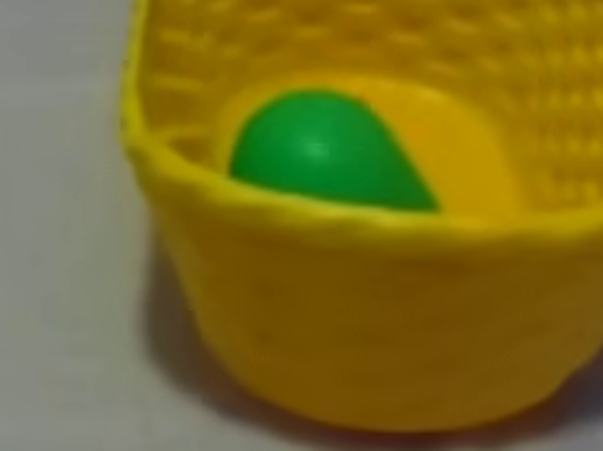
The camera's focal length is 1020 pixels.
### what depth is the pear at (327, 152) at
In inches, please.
13.1

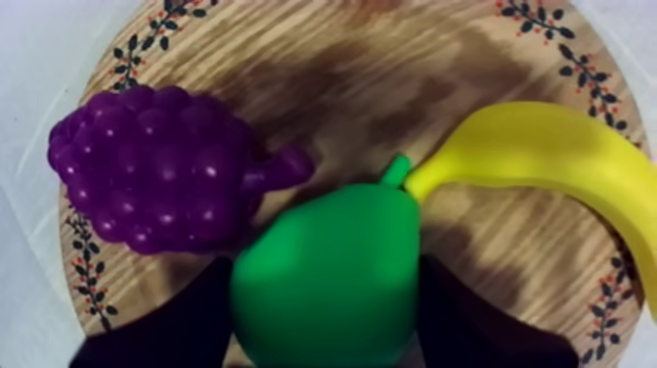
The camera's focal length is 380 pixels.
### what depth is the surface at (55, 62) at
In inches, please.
7.0

